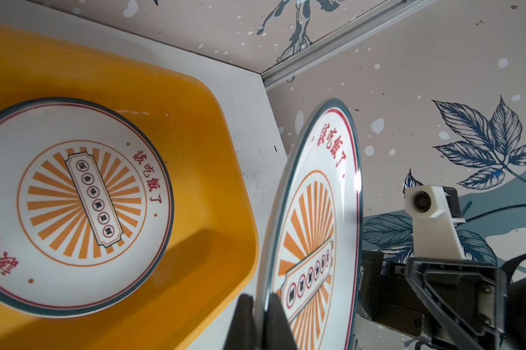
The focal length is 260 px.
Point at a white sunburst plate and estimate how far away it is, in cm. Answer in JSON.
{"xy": [58, 193], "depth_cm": 22.5}
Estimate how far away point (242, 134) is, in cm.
54.4
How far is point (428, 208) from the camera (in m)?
0.271
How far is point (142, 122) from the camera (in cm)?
32.9
